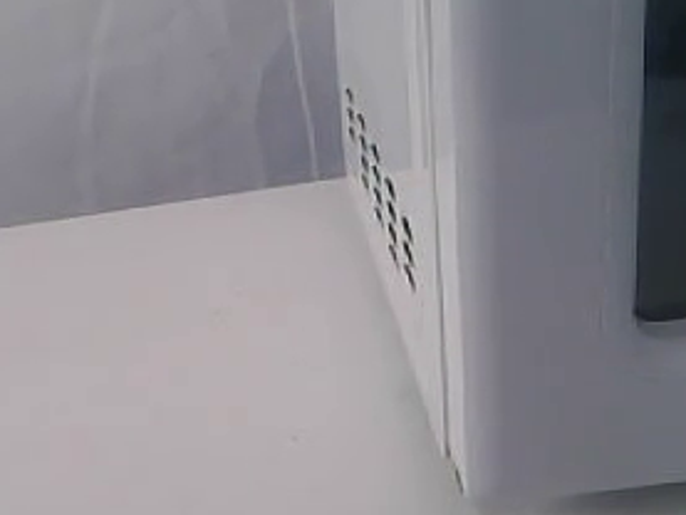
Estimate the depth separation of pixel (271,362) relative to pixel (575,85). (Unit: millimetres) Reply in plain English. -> Roughly 188 millimeters farther from the camera.
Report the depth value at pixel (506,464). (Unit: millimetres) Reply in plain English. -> It's 358 millimeters away.
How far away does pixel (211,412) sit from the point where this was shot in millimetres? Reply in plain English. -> It's roughly 450 millimeters from the lens.
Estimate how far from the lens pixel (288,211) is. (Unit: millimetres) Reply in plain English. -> The depth is 592 millimeters.
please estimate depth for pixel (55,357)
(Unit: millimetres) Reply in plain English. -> The depth is 492 millimeters.
